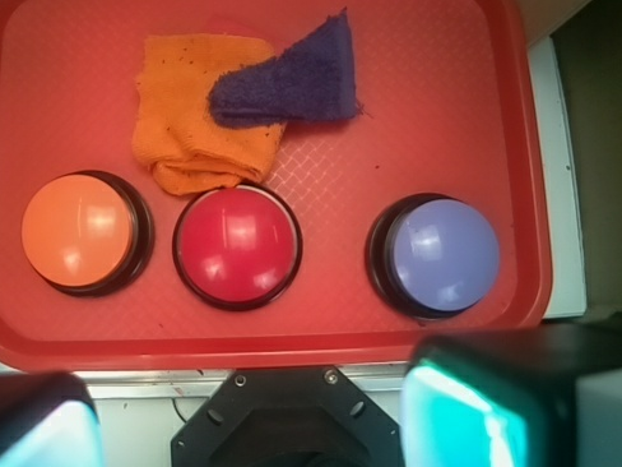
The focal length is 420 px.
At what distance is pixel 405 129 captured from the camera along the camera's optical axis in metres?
0.33

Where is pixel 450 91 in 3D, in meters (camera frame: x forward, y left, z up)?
(0.339, -0.108, 0.110)

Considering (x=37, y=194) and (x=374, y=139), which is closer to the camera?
(x=37, y=194)

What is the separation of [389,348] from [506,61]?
236mm

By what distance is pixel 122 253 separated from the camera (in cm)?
26.6

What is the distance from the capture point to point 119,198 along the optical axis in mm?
270

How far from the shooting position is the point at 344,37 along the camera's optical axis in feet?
0.99

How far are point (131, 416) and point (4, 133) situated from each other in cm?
23.3

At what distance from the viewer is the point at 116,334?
0.28m

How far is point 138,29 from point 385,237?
0.801 ft

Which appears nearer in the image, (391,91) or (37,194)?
(37,194)

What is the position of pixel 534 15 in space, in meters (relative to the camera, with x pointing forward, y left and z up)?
(0.322, -0.167, 0.162)

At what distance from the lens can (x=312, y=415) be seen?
26.5cm

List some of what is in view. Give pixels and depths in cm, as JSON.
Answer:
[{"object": "purple cloth", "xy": [293, 82], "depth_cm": 28.8}, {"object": "orange button", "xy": [79, 231], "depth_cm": 26.1}, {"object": "purple button", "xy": [444, 255], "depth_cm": 29.3}, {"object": "red button", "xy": [235, 248], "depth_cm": 27.6}, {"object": "orange cloth", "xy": [189, 124], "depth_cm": 28.3}]

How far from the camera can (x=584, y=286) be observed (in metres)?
0.35

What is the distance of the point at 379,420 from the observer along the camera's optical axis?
283 millimetres

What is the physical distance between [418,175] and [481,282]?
0.09m
